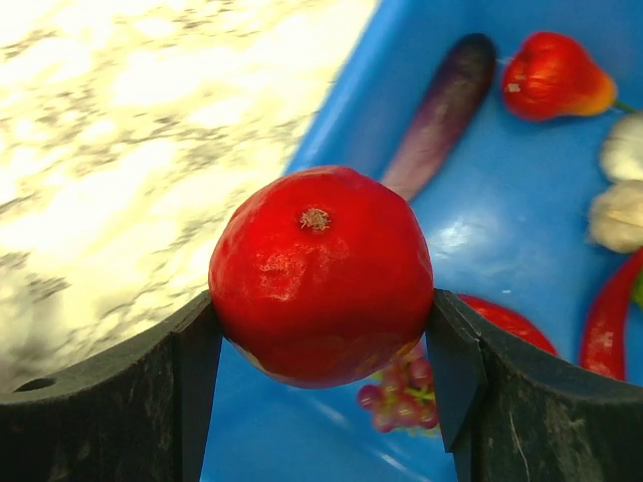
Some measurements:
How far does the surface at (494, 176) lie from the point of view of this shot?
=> 33.3 centimeters
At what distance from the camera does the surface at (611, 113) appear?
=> 31.4 centimeters
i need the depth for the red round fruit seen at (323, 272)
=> 11.2 centimeters
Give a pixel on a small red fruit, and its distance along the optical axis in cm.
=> (554, 74), 27.7 centimeters
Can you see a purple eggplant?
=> Yes
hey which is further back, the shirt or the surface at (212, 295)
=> No shirt in view
